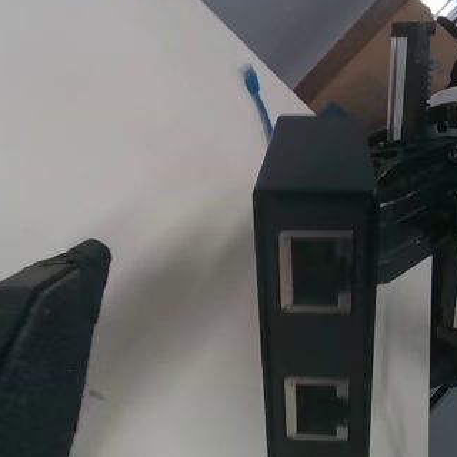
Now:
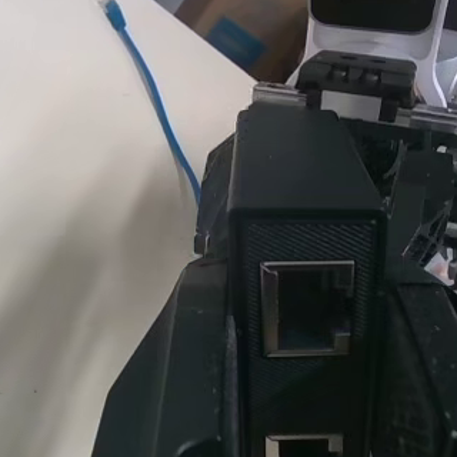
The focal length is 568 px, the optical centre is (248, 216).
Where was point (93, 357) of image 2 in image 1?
[193, 384]
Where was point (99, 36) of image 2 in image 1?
[229, 100]
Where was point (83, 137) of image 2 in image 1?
[206, 184]
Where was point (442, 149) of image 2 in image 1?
moved
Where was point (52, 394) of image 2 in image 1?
[152, 409]
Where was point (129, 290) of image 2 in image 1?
[232, 329]
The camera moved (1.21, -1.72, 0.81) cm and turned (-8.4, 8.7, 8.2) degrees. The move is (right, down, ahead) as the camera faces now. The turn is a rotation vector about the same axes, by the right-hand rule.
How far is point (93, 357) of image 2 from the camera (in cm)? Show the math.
Same point in image 1: (193, 384)
Lens distortion: small
Without the rotation = (193, 384) rotated by (8.4, -8.7, -8.2) degrees = (126, 312)
Disparity in y = 312 - 357 = -45 px
Pixels from centre = 312 - 216 = 96 px
Depth = (focal length * move down - pixels from centre * move ahead) / disparity = (568 * (-1.72) - 96 * 0.81) / (-45) = (-976.96 - 77.76) / (-45) = -1054.72 / (-45) = 23.4 cm
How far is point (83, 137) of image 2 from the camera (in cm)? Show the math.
Same point in image 1: (206, 184)
Lens distortion: small
Without the rotation = (206, 184) rotated by (8.4, -8.7, -8.2) degrees = (106, 110)
Disparity in y = 110 - 137 = -27 px
Pixels from centre = 110 - 216 = -106 px
Depth = (focal length * move down - pixels from centre * move ahead) / disparity = (568 * (-1.72) - (-106) * 0.81) / (-27) = (-976.96 - (-85.86)) / (-27) = -891.1 / (-27) = 33.0 cm
